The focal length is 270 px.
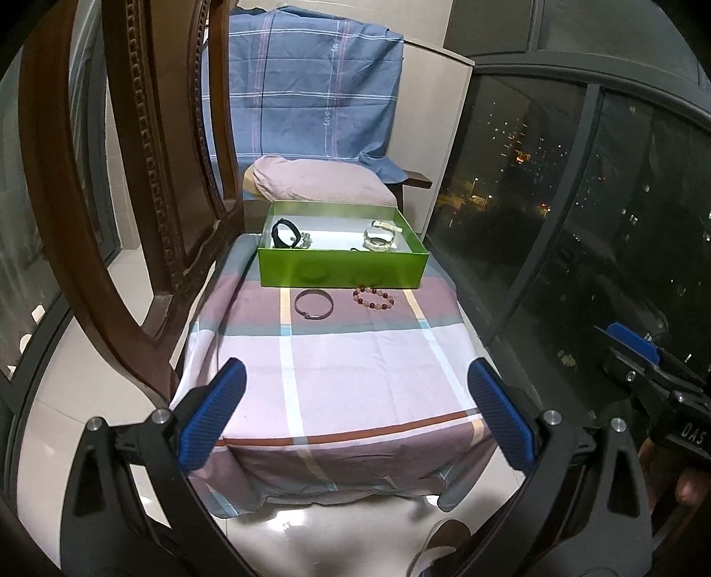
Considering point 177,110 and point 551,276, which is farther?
point 551,276

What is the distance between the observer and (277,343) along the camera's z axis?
0.344 metres

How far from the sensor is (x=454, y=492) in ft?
1.054

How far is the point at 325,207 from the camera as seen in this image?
1.890 ft

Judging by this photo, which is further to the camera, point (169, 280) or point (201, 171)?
point (201, 171)

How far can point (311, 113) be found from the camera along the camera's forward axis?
1014 millimetres

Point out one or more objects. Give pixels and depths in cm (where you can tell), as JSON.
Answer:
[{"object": "dark thin bangle", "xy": [313, 304]}, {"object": "open green box", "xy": [342, 269], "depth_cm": 43.3}, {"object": "black band", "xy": [283, 234]}]

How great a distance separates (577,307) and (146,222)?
3.196 ft

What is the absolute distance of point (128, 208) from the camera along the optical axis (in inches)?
36.97

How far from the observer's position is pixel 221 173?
429 millimetres

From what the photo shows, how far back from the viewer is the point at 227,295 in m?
0.364

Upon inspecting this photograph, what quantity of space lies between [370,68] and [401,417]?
1.270m

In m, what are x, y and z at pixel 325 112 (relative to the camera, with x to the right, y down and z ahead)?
(-0.128, -0.740, 1.028)

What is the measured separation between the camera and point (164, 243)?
0.231 meters

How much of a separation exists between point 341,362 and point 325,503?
1.241ft

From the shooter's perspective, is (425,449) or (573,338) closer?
(425,449)

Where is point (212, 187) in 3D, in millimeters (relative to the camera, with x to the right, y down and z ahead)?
(-212, -140, 348)

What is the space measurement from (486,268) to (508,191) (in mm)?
338
